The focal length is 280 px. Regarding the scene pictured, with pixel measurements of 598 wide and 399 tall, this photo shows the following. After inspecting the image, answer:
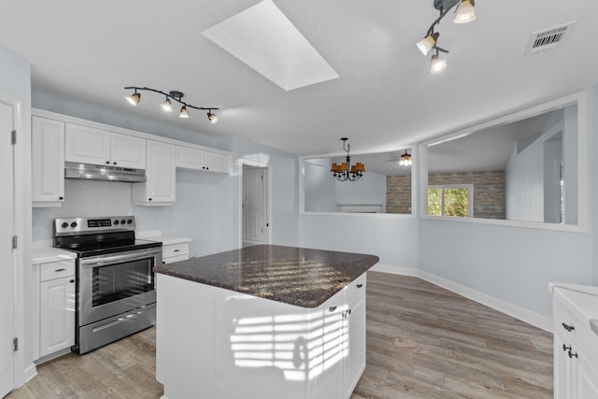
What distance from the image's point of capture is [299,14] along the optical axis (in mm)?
1562

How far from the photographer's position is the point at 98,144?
2832 millimetres

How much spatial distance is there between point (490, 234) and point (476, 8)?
2933 mm

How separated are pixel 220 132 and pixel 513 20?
11.4ft

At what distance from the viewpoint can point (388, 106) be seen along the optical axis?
3043 millimetres

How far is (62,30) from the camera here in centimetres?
173

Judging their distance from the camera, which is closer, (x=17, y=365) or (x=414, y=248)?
(x=17, y=365)

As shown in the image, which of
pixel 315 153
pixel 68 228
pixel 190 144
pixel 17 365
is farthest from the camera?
pixel 315 153

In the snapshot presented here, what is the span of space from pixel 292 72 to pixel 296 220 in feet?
13.2

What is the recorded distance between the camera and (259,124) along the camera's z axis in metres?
3.76

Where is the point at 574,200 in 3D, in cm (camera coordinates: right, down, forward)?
(267, 1, 273)

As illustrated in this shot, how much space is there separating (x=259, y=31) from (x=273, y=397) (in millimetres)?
2345

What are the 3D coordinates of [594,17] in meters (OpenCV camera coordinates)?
(1.67, -1.03, 1.58)

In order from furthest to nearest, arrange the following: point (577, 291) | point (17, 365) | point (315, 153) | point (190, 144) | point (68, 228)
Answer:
point (315, 153) > point (190, 144) > point (68, 228) > point (17, 365) > point (577, 291)

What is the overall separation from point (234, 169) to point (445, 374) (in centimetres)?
360

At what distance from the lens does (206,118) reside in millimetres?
3492

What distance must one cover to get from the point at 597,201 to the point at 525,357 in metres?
1.53

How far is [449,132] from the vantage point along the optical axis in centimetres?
416

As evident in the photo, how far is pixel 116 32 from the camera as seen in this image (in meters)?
1.74

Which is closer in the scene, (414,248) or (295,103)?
(295,103)

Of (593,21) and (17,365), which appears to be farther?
(17,365)

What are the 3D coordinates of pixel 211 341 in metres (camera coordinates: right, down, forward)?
(-0.52, 0.85, 1.68)

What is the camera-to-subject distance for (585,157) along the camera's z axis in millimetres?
2615
